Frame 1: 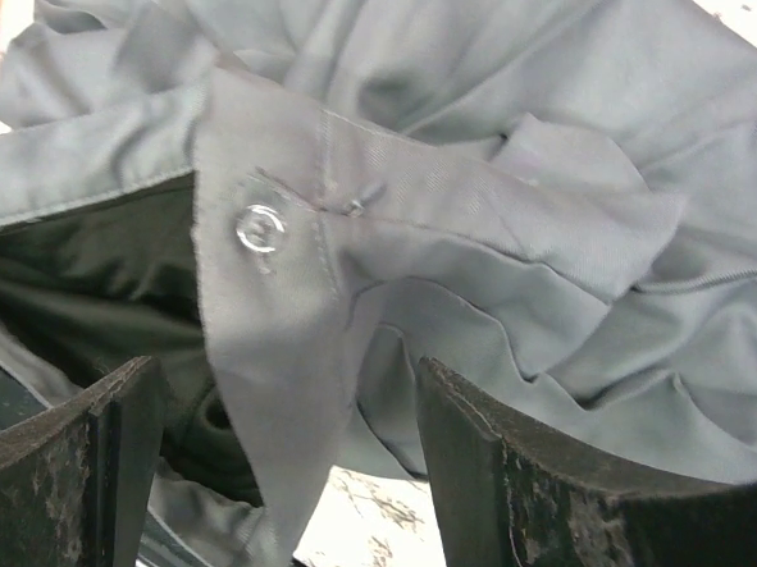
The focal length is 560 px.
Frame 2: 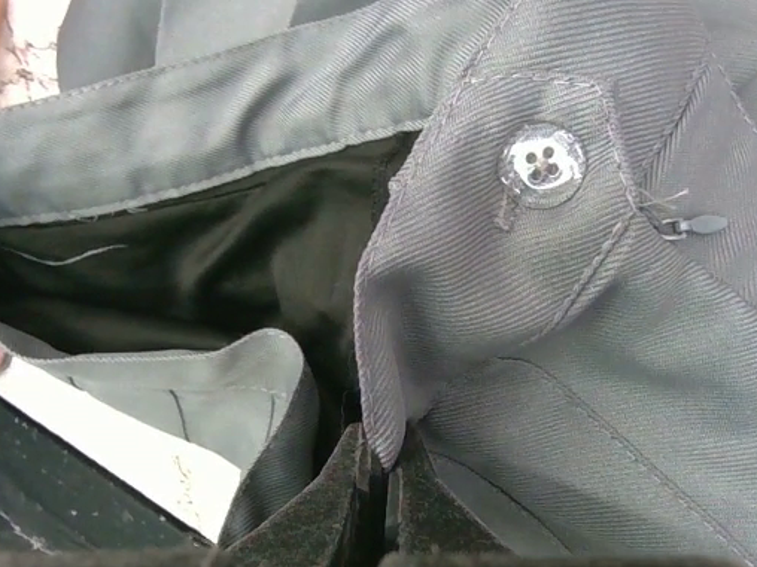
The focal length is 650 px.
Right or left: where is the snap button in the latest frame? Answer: right
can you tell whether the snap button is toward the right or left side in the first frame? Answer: left
